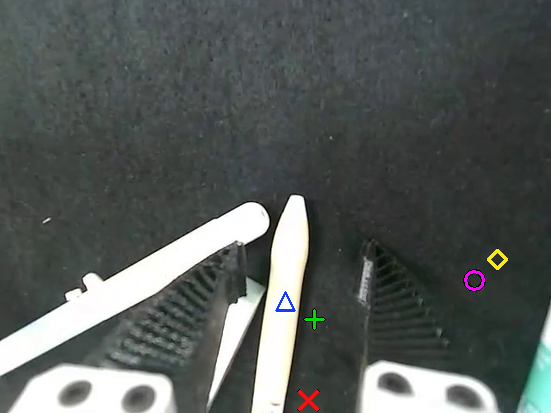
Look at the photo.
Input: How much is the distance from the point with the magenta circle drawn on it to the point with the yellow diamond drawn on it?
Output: 1.0 centimeters
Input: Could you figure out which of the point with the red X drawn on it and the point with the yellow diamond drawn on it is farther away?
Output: The point with the red X drawn on it
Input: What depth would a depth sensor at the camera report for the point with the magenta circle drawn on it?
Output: 12.5 centimeters
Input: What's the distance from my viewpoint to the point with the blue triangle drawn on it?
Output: 13.1 centimeters
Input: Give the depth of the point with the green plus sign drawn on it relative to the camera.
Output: 14.0 centimeters
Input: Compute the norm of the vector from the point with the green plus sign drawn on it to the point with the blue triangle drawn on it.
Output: 1.7 centimeters
